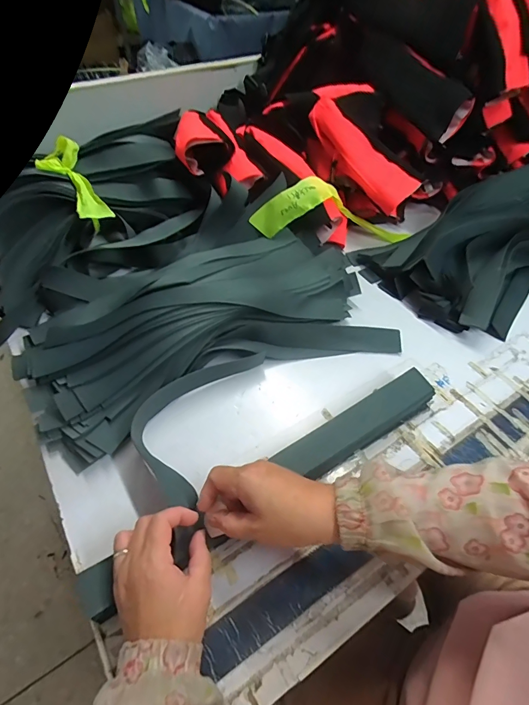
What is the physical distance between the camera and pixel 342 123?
0.63m

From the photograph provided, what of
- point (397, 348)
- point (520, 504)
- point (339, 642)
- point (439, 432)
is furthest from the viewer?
point (397, 348)

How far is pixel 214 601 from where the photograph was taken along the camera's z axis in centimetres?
36.4

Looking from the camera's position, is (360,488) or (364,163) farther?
(364,163)

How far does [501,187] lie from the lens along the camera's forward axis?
688 millimetres

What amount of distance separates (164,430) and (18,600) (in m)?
0.89

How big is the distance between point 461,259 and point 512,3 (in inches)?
14.08

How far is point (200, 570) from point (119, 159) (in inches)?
25.41

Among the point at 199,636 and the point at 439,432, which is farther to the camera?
the point at 439,432

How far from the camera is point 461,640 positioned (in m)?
0.34

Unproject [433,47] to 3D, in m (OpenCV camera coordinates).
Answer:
(0.282, -0.511, 0.624)

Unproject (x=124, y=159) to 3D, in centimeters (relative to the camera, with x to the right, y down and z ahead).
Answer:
(-24.4, -33.6, 64.7)

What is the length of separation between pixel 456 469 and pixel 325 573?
175 mm

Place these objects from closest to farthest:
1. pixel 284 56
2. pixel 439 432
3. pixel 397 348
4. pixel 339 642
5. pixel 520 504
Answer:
pixel 520 504 < pixel 339 642 < pixel 439 432 < pixel 397 348 < pixel 284 56

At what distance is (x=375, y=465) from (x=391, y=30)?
0.73m

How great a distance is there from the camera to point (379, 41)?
646 mm

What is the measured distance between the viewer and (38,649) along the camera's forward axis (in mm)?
905

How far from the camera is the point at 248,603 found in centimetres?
36.4

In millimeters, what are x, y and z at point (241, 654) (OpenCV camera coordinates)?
(-21, 276, 340)

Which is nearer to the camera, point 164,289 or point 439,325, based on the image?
point 164,289

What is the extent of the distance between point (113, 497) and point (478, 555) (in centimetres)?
36.6

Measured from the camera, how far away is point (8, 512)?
3.546ft

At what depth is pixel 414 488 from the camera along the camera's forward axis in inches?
12.18
